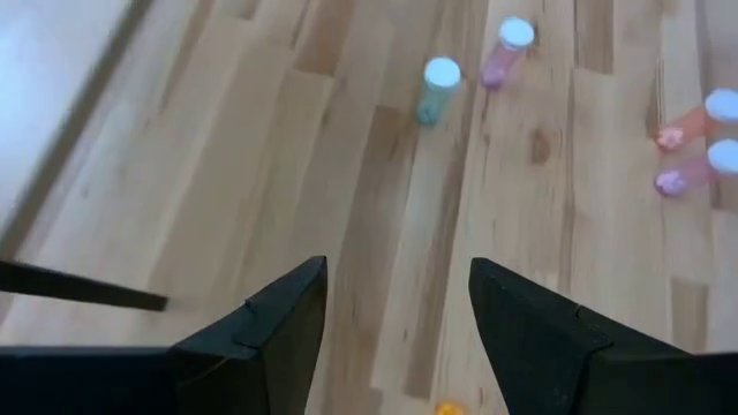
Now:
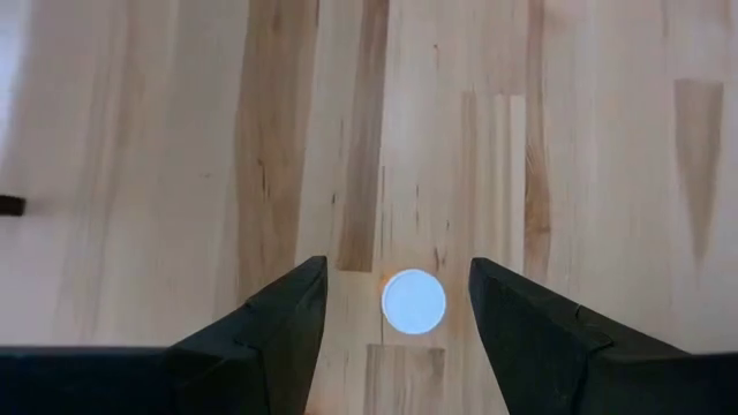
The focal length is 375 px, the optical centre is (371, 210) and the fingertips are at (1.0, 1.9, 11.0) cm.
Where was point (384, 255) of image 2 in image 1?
[440, 388]
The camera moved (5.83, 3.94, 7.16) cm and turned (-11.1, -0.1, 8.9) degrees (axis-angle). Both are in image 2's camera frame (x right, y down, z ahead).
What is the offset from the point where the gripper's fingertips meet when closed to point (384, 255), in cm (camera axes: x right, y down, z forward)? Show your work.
Same point in image 1: (440, 388)
Lens distortion: small
With the camera's turn undone = (440, 388) rotated by (11.1, 0.1, -8.9) degrees = (456, 294)
Shift in x = 456 - 384 = 72 px
Pixels from centre = 456 - 371 = 85 px
Depth = (focal length * move right - pixels from centre * move ahead) / shift = (375 * 5.83 - 85 * 7.16) / 72 = (2186.25 - 608.6) / 72 = 1577.65 / 72 = 21.9 cm
Right of the camera = (x - centre x) * depth / focal length = (384 - 371) * 21.9 / 375 = 0.8 cm
Down from the camera = (y - centre y) * depth / focal length = (255 - 210) * 21.9 / 375 = 2.6 cm
From the fingertips = (right, down, depth) - fingertips = (0.8, 2.6, 21.9) - (1.0, 1.9, 11.0) = (-0.2, 0.7, 10.9) cm
Between the fingers? no
